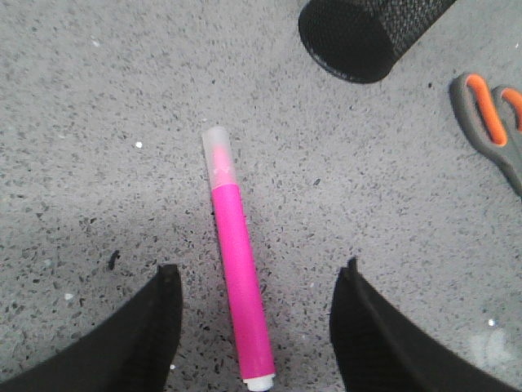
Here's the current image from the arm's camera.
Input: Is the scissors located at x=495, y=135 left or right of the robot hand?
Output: Right
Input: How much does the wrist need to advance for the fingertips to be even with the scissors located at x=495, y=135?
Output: 0.202 meters
